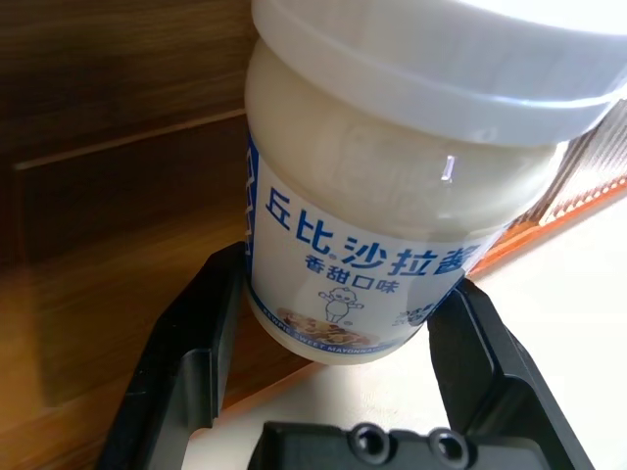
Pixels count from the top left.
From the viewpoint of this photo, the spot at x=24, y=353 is 0.124 metres away.
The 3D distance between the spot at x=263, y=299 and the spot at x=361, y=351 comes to 0.027 metres.
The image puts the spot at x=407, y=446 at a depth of 0.060 metres.
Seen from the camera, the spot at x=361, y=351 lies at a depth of 0.092 metres.
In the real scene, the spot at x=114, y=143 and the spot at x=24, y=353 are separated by 0.124 metres, point to point.
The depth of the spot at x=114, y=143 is 0.208 metres.
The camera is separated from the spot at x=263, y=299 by 0.090 metres.
